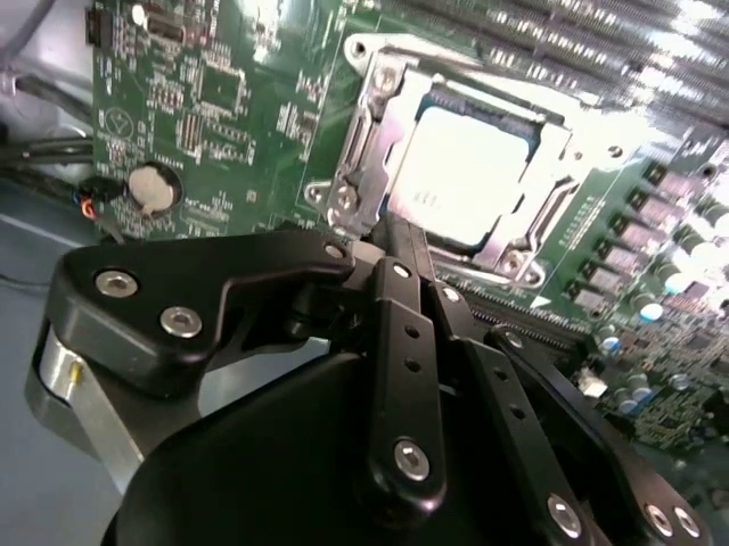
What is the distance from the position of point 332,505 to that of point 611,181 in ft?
0.495

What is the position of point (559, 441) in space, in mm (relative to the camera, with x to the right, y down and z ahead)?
(45, 39, 102)

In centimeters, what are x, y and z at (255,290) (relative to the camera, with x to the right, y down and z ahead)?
(-2.2, 0.4, 9.4)

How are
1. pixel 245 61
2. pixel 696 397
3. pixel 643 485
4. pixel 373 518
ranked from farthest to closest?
1. pixel 696 397
2. pixel 245 61
3. pixel 643 485
4. pixel 373 518

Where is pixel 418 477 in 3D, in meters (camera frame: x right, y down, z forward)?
(0.008, 0.029, 0.063)

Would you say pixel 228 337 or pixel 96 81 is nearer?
pixel 228 337

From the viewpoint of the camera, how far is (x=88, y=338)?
0.069 meters

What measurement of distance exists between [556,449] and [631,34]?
12.4 cm

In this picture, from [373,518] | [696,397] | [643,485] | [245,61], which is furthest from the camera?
[696,397]

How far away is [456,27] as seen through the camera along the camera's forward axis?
0.143 meters

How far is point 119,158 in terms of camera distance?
19.2 cm

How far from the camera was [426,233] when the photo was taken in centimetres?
17.6

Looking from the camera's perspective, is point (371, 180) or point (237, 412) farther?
point (371, 180)

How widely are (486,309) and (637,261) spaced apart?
6.1cm

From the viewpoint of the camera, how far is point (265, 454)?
2.54 inches

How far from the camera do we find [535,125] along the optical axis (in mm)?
152

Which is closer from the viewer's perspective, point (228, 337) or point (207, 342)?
point (207, 342)

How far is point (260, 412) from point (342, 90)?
12.6 cm

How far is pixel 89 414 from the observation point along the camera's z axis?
7.2 centimetres

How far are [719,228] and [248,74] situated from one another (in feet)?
0.577

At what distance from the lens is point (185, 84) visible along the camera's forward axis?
17.1cm

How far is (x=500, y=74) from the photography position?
0.485 ft

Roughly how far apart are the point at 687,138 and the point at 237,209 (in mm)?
170
